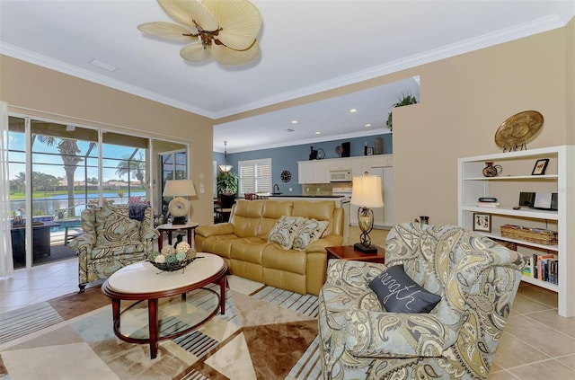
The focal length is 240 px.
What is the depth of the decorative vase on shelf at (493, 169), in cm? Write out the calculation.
Endpoints: (482, 169), (502, 169)
Real span: about 22.2 cm
Apparent span = 502 - 482 = 20 px
Distance from the camera = focal length * real span / apparent span = 240 * 22.2 / 20 = 266.4 cm
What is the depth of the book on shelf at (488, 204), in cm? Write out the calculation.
Endpoints: (477, 204), (499, 204)
Real span: about 25.2 cm
Apparent span = 499 - 477 = 22 px
Distance from the camera = focal length * real span / apparent span = 240 * 25.2 / 22 = 274.9 cm
